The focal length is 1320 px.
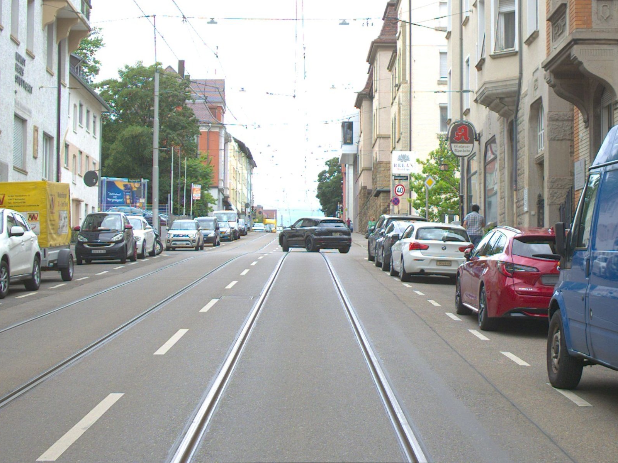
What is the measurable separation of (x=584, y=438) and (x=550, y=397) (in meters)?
2.03

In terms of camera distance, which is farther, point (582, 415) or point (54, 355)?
point (54, 355)

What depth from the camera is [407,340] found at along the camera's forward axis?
16.2 meters

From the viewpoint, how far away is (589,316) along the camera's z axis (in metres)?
10.8

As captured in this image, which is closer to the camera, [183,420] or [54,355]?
[183,420]

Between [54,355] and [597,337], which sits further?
[54,355]

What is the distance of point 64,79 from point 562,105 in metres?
22.3

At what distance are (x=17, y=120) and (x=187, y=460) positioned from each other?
33493 millimetres

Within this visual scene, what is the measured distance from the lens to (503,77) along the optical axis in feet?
119

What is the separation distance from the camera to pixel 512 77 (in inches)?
1423

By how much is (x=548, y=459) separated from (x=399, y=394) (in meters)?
3.04

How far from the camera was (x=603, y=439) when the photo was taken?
9153mm

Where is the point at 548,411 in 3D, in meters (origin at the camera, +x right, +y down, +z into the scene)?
(1.90, 1.43, 10.51)

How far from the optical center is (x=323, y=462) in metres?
8.26

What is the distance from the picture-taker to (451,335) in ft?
56.1

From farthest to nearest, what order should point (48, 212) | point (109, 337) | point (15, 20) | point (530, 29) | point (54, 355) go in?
point (15, 20)
point (530, 29)
point (48, 212)
point (109, 337)
point (54, 355)

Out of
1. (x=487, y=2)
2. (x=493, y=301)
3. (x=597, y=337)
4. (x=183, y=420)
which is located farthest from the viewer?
(x=487, y=2)

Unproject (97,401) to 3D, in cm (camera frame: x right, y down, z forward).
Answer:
(-173, 138, 1081)

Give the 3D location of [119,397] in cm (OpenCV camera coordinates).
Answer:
(-158, 137, 1102)

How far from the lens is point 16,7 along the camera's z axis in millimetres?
40263

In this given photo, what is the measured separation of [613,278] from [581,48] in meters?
15.6

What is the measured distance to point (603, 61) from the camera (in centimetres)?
2452

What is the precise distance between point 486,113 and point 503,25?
892 cm
